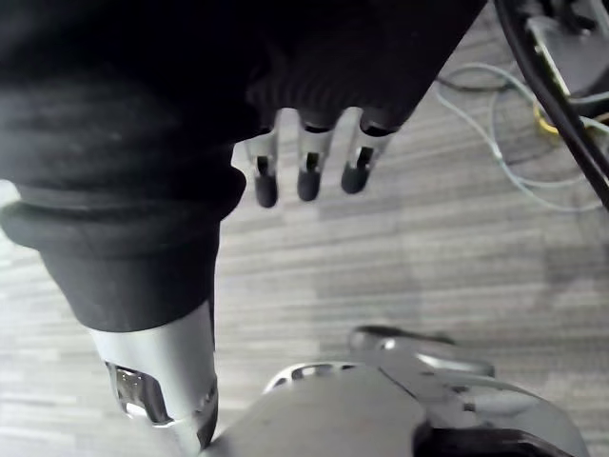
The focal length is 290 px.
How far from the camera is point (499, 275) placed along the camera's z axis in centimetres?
52.7

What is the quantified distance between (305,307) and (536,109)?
0.606 metres

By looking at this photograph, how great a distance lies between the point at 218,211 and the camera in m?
0.060

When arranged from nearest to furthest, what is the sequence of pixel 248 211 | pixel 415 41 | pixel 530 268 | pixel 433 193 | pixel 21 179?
1. pixel 21 179
2. pixel 415 41
3. pixel 530 268
4. pixel 433 193
5. pixel 248 211

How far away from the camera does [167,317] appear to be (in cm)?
6.0

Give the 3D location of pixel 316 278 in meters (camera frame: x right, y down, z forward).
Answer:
(0.042, 0.087, 0.643)

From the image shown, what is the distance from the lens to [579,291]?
1.586 feet

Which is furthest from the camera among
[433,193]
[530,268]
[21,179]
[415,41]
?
[433,193]

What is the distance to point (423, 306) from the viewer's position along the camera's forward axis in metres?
0.558

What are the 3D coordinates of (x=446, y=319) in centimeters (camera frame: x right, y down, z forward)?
(27.9, 15.0, 53.9)

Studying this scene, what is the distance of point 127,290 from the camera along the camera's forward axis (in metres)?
0.054

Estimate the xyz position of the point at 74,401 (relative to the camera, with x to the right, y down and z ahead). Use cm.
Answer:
(-60.6, 44.0, 77.3)

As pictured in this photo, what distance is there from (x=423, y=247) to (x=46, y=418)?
1.110 meters

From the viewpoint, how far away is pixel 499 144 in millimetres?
570

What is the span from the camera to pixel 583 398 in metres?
0.452

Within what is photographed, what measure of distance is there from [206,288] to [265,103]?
4.9 cm

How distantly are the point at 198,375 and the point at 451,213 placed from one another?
609 millimetres

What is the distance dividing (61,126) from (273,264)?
0.650m

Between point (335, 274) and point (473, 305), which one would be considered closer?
point (473, 305)

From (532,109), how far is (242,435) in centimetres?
73.8

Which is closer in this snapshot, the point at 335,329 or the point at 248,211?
the point at 335,329

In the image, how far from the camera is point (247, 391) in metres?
0.639

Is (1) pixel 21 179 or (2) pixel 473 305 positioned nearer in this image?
(1) pixel 21 179
